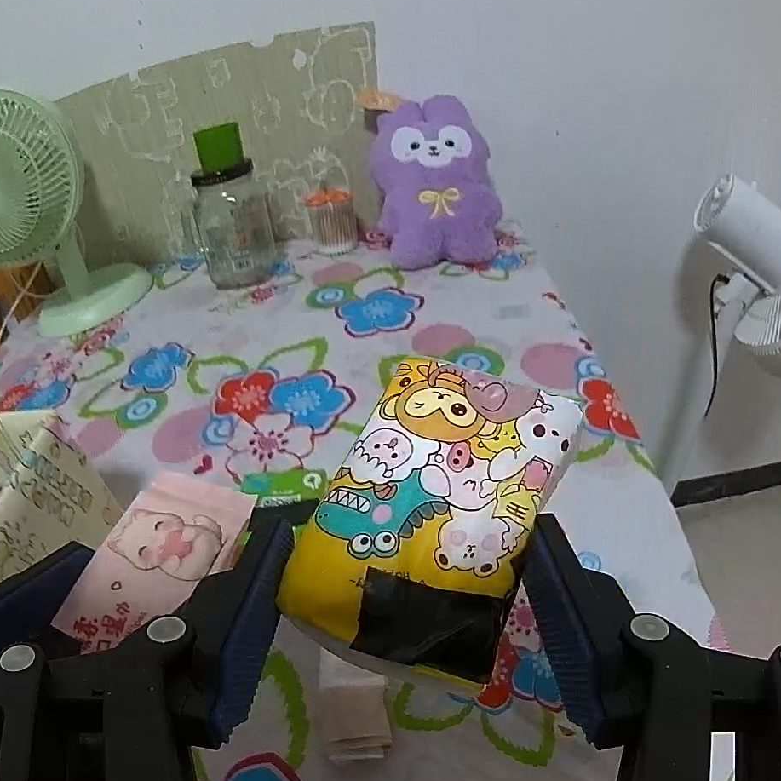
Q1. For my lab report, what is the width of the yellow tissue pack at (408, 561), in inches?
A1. 1.8 inches

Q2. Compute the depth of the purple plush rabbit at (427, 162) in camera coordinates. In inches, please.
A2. 21.0 inches

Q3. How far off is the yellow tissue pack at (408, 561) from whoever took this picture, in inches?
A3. 4.1 inches

